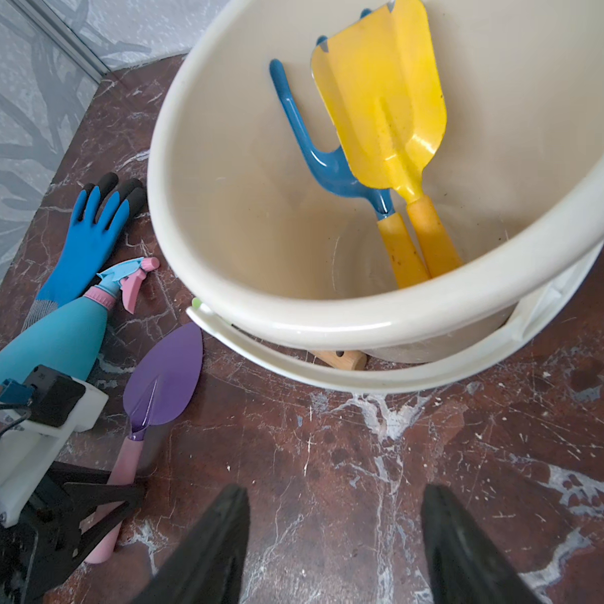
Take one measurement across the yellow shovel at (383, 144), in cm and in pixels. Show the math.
Actual size: about 6.6 cm
Edge pixels: (344, 152), (444, 132)
Size in the image = sqrt((444 - 344)^2 + (152 - 132)^2) = 102 px
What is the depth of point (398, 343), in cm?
10.4
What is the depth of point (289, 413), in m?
0.30
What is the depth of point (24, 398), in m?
0.24
